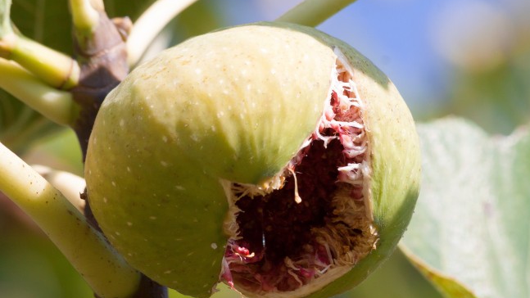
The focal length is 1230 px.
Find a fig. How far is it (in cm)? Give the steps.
Pixel: (254, 165)
Endpoints: (84, 168), (419, 163)
Span in pixels = √((419 - 84)² + (168 - 163)²) = 335 px
True span ≈ 4.4 cm
Distance from the camera = focal length × true span / span in pixels = 1230 × 4.4 / 335 = 16.2 cm
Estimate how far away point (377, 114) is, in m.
0.166
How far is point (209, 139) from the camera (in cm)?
15.7
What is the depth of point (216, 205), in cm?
15.9
